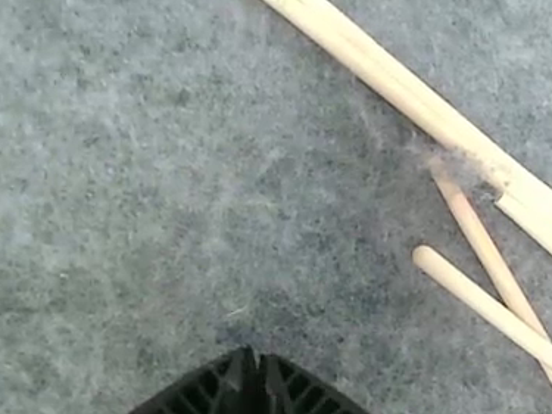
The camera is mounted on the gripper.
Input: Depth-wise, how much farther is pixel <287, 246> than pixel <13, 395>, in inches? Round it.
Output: 1 inch
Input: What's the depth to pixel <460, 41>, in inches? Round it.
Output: 8 inches
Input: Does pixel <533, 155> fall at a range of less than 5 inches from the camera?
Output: no
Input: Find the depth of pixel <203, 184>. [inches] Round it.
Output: 6 inches
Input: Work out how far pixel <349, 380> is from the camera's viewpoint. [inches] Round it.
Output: 6 inches
